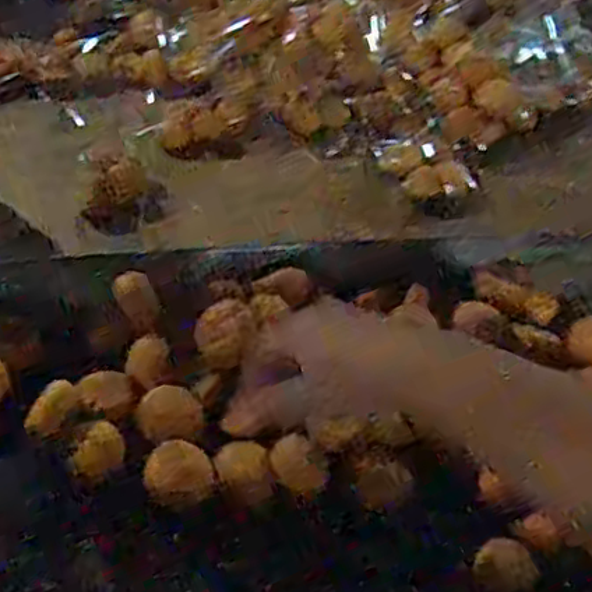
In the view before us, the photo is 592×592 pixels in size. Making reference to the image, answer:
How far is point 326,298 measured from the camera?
25.97 inches

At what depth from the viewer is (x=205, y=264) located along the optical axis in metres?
0.649

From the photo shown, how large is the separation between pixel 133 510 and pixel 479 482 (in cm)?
23.6

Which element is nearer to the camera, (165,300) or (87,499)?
(87,499)

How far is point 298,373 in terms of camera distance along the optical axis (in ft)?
2.050

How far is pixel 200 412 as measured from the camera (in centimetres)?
61.3

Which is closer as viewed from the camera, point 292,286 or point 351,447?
point 351,447

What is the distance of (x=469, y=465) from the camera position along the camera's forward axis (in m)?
0.558

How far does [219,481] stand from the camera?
23.33 inches

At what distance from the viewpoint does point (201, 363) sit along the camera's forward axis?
63.1cm

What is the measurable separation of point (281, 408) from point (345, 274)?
0.120 m

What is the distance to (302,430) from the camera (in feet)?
1.977

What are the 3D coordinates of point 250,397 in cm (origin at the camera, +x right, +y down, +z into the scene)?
(-3.4, 7.5, 61.9)

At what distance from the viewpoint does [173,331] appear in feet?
2.079

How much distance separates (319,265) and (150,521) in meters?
0.230

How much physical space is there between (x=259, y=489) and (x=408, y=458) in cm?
10.7

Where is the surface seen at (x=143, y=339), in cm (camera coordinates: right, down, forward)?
(-11.5, 3.3, 62.5)

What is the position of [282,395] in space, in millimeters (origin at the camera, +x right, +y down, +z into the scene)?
(-10, 73, 616)

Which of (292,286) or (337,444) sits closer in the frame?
(337,444)

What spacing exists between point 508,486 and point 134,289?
0.983ft

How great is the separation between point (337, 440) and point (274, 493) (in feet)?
0.190
